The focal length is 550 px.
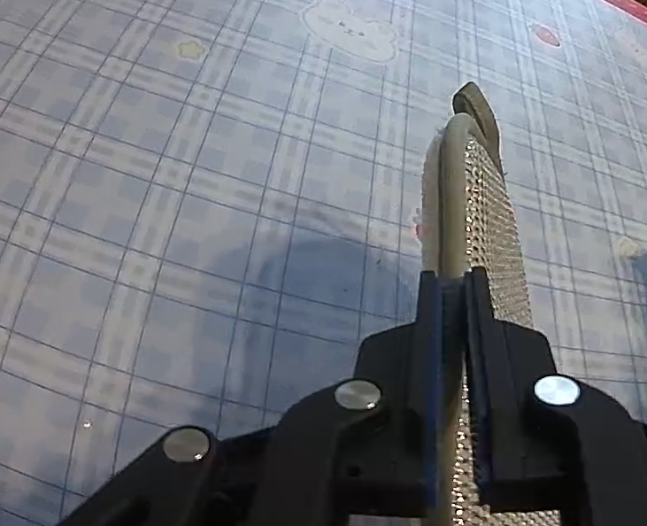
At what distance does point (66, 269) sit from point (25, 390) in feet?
0.173

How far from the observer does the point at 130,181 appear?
23.4 cm

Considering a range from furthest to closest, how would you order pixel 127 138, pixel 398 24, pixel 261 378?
pixel 398 24
pixel 127 138
pixel 261 378

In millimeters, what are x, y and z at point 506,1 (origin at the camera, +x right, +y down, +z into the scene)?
(153, -224, 411)

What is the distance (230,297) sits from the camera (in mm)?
223

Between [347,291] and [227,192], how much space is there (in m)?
0.070

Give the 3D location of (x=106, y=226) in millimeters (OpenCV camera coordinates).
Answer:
(-93, -12, 220)

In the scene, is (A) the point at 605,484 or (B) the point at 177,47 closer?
(A) the point at 605,484

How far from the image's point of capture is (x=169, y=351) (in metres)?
0.205

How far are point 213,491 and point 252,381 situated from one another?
0.469 ft

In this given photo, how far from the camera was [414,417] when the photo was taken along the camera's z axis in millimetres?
77

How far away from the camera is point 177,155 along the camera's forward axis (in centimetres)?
24.7

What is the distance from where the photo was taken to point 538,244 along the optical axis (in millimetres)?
283

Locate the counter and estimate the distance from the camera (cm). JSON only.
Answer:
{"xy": [95, 30], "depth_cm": 26.5}

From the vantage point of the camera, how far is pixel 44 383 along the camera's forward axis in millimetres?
183

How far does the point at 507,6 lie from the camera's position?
407mm

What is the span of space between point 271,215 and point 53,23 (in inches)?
6.62

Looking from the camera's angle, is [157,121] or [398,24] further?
[398,24]
